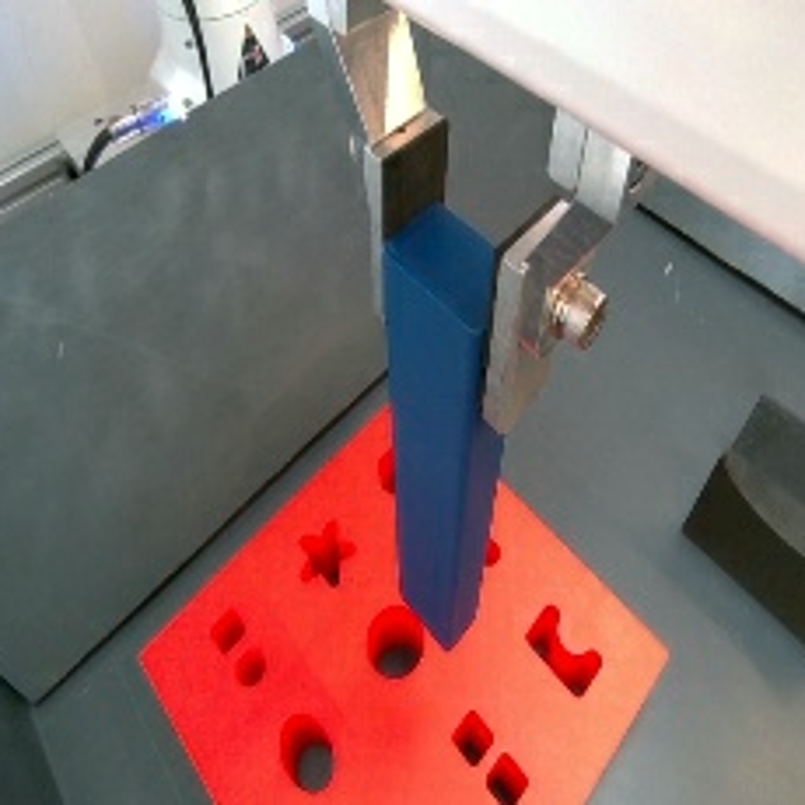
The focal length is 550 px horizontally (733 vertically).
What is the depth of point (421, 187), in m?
0.141
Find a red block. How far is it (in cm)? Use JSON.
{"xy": [470, 771], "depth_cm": 29.8}
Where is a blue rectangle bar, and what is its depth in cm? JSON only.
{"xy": [439, 271], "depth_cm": 13.5}
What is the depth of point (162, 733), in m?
0.358
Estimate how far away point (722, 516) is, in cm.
37.9
